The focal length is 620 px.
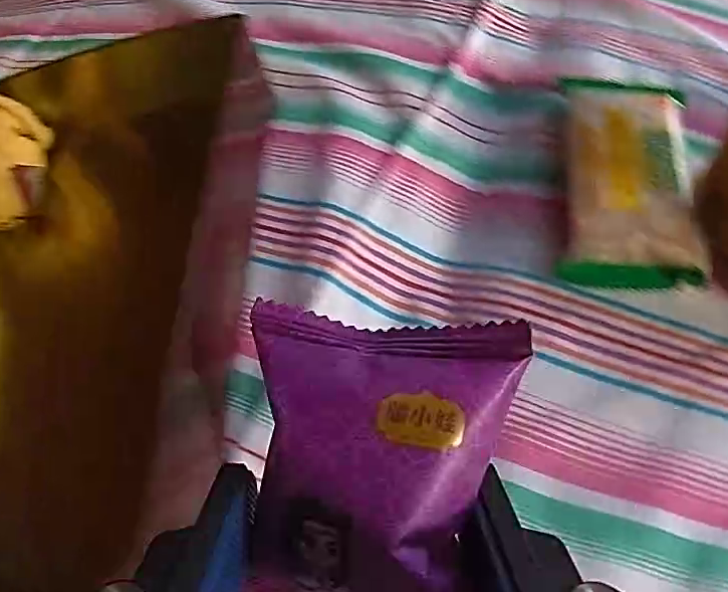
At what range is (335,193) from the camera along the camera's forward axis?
0.921 feet

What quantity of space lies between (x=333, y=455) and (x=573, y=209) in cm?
17.9

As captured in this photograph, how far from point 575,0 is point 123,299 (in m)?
0.318

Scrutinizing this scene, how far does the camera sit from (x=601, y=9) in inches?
13.19

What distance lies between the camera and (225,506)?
0.314ft

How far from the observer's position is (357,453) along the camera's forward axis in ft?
0.332

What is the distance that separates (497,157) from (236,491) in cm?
22.8

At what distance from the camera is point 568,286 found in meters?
0.242

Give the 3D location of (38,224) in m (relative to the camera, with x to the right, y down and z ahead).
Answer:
(-0.189, -0.043, 0.322)

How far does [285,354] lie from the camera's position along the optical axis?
11.4 cm

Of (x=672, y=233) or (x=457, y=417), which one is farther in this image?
(x=672, y=233)

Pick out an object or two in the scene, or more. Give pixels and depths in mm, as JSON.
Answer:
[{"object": "glossy purple snack packet", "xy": [390, 448], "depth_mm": 100}]

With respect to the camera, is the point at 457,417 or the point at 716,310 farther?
the point at 716,310

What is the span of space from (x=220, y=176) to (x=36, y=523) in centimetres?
16.8

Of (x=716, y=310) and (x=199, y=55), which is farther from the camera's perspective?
(x=199, y=55)

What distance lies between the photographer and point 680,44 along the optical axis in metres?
0.310

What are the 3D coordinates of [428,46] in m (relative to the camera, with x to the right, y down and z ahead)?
(0.037, -0.143, 0.334)

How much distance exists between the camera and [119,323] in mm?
272
